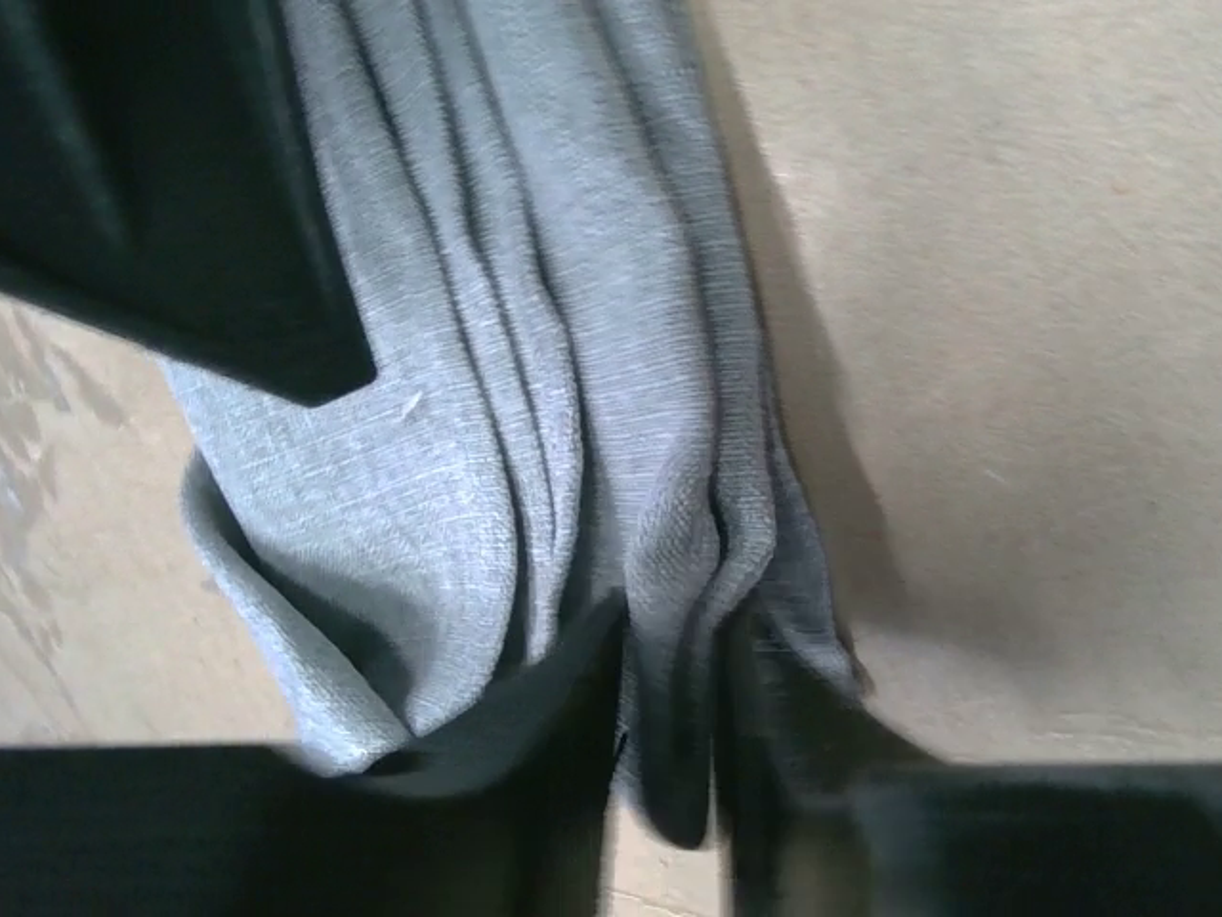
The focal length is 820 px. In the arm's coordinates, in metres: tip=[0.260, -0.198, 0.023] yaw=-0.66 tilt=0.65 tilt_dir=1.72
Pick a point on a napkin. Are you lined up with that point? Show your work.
Napkin: pixel (480, 384)
Spot straight below the gripper: (683, 605)
Error right in the image: about -0.046 m
Error up in the image: about 0.034 m
Image right, in the arm's axes = (cos(yaw), sin(yaw)) = (cos(-0.66), sin(-0.66)) = (0.790, -0.613)
Image up, in the arm's axes = (-sin(yaw), cos(yaw)) = (0.613, 0.790)
Move = error right * image right + error up * image up = -0.046 * (0.790, -0.613) + 0.034 * (0.613, 0.790) = (-0.015, 0.055) m
Target = tip + move = (0.260, -0.198) + (-0.015, 0.055) = (0.245, -0.143) m
Distance to move = sqrt((-0.015)^2 + 0.055^2) = 0.057 m
Lined up (within 0.02 m)? 0.057 >= 0.02, so no
